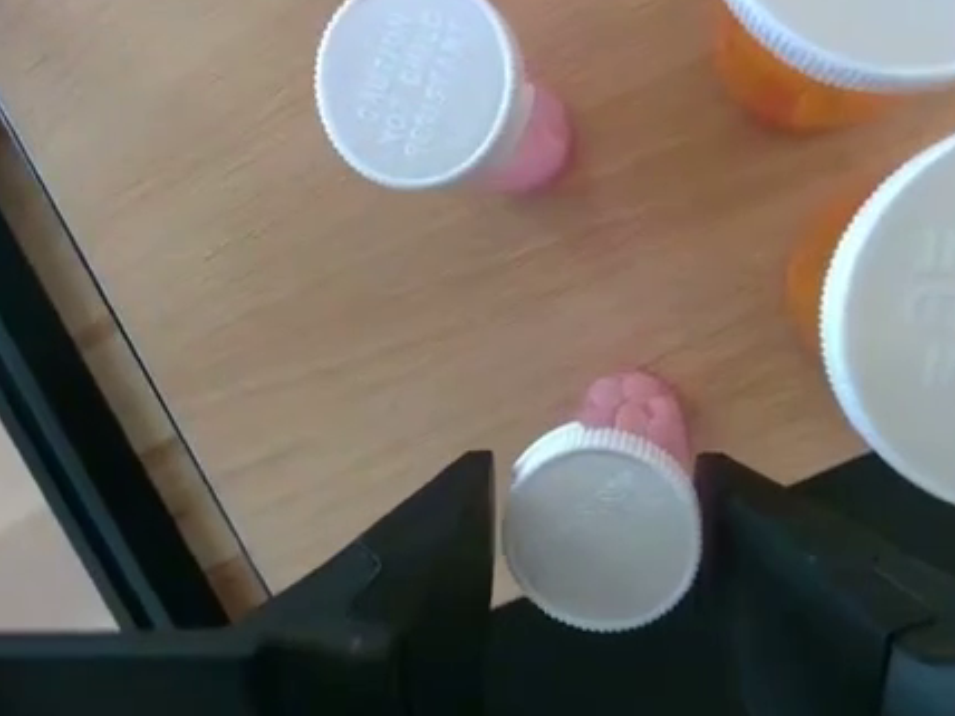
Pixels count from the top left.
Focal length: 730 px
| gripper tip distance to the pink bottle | 14 millimeters |
